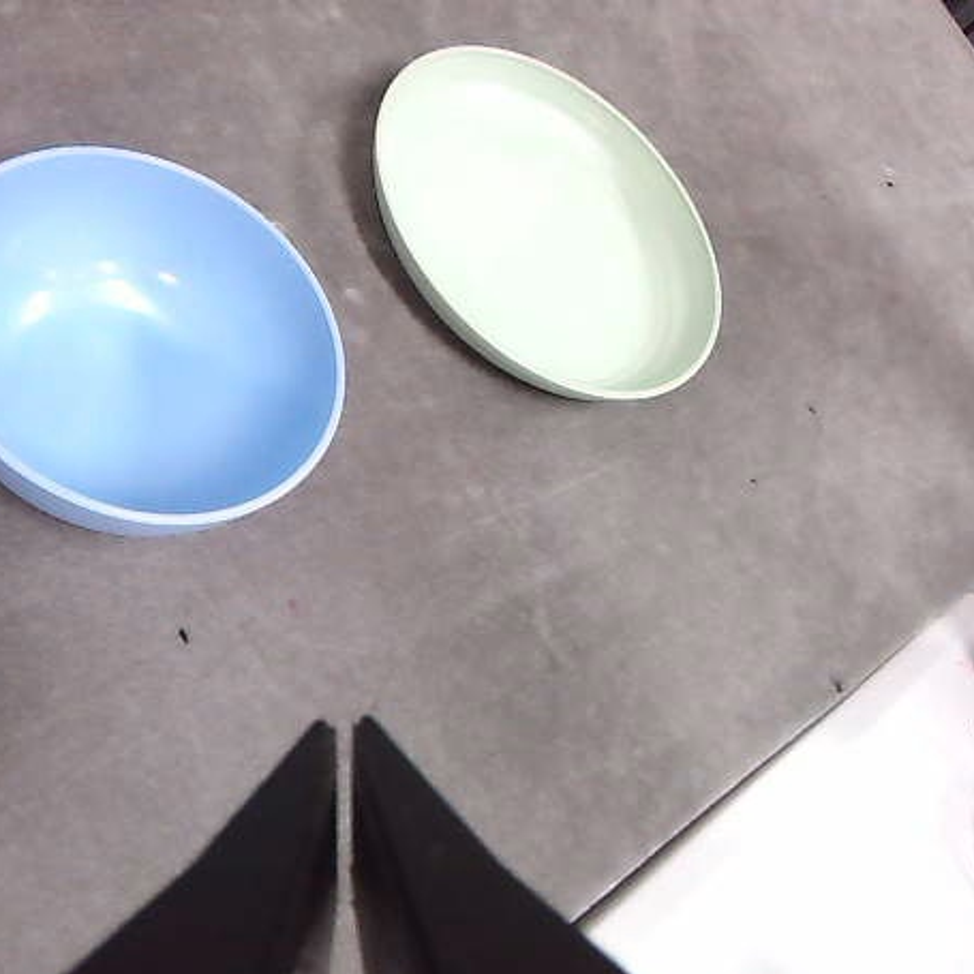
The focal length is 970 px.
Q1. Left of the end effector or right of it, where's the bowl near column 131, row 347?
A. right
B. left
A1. B

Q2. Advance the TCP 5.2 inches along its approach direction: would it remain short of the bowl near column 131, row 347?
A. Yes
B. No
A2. A

